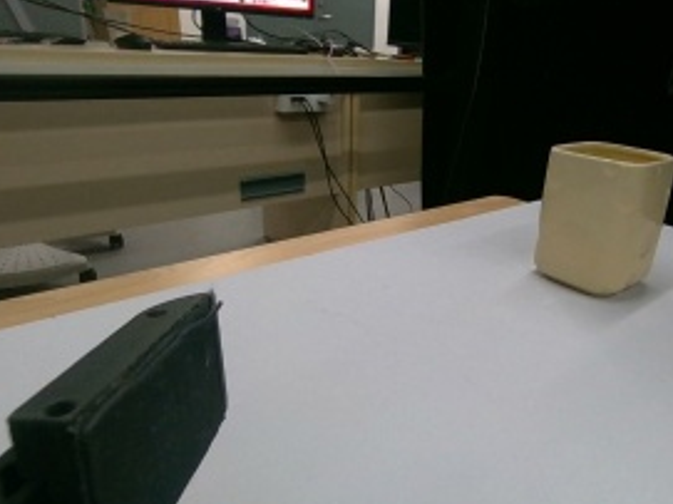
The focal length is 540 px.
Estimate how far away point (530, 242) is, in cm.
55.3
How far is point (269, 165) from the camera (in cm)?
155.4
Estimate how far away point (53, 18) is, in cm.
160.7
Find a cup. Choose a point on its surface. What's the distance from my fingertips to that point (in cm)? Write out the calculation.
Where the fingertips would meet: at (453, 318), depth ~ 11.4 cm
Cup: at (607, 189), depth ~ 40.0 cm
Ahead = object depth - fingertip depth = 40.0 - 11.4 = 28.6 cm
Right of the fingertips ~ 13.8 cm
Down from the fingertips ~ -7.7 cm
Distance = sqrt(ahead**2 + right**2 + down**2) = sqrt(28.6**2 + 13.8**2 + (-7.7)**2) = 32.7 cm
